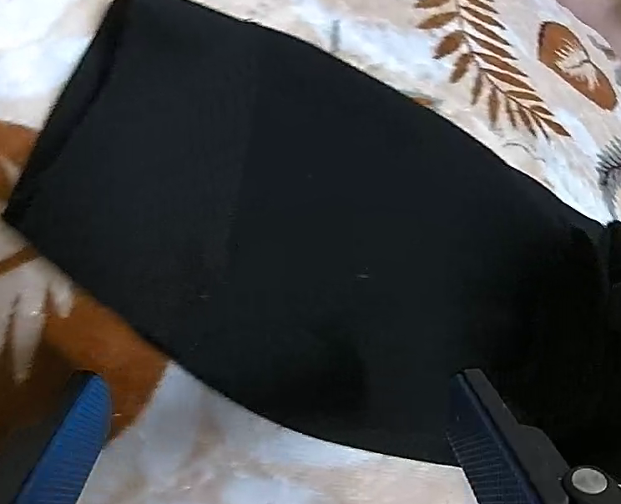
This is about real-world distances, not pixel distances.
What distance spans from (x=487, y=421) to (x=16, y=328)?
0.120 metres

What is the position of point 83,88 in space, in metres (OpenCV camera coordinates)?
(-0.072, -0.052, 0.146)

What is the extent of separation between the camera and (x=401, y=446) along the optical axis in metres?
0.172

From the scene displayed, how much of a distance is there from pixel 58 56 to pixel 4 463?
13.7cm

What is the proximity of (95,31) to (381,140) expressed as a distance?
11.2cm

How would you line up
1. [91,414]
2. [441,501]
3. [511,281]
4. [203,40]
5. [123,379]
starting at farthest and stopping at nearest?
[511,281]
[441,501]
[203,40]
[123,379]
[91,414]

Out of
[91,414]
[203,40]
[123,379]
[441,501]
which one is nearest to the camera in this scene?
[91,414]

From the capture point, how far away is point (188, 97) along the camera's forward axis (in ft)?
0.493

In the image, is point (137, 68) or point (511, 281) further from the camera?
point (511, 281)

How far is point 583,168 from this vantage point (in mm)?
351

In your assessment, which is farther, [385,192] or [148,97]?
[385,192]

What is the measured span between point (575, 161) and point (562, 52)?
15.6 centimetres

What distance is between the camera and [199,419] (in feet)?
0.471

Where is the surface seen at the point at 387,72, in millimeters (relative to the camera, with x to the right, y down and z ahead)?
(42, -94, 258)

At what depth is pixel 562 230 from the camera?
0.754 ft

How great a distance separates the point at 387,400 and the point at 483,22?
312 mm

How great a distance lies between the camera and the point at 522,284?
0.209 m

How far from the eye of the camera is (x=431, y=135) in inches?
7.76

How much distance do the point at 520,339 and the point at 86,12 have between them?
8.52 inches

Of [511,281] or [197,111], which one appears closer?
[197,111]

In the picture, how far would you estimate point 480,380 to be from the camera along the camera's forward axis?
10.9 centimetres

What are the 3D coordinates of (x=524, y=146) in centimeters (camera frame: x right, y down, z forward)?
(13.8, -6.6, 30.4)

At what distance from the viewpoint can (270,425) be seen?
6.09 inches
